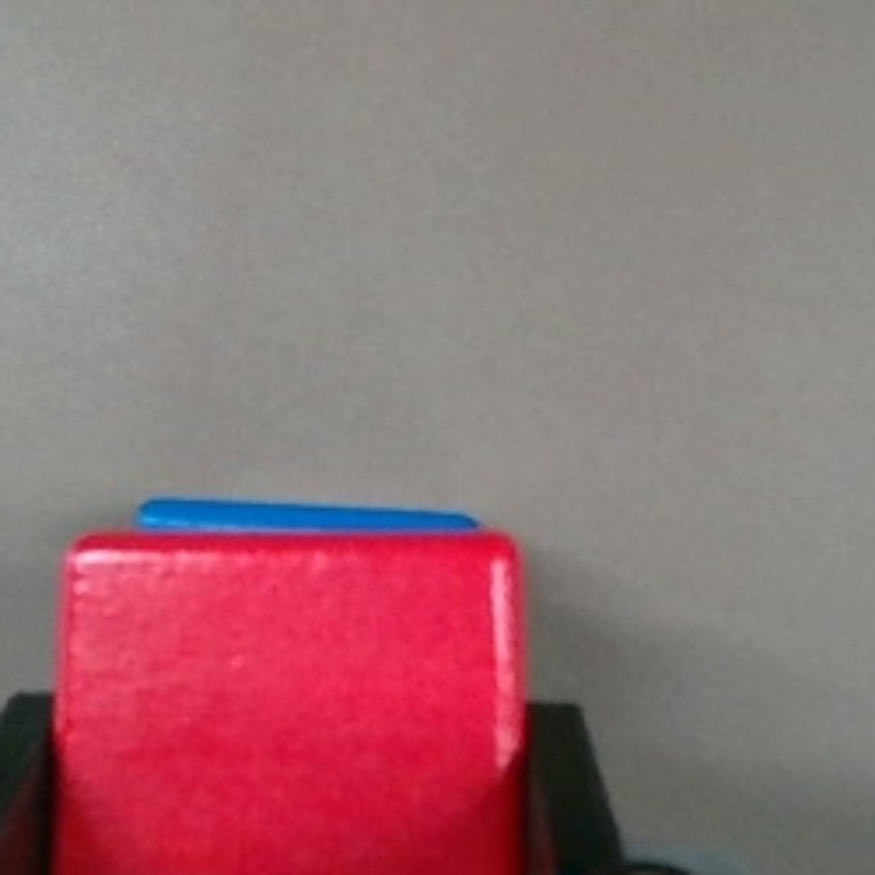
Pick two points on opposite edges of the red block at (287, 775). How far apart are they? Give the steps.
Actual size ≈ 4.9 cm
Opposite edges: (57, 775), (519, 775)
Size in the image = 519 - 57 = 462 px
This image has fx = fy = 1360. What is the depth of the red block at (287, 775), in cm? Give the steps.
Depth = focal length * actual size / size in the image = 1360 * 4.9 / 462 = 14.4 cm
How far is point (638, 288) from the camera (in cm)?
24.6
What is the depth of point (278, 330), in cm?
24.7
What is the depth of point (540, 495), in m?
0.24
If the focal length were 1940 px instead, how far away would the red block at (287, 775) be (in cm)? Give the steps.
Depth = focal length * actual size / size in the image = 1940 * 4.9 / 462 = 20.6 cm
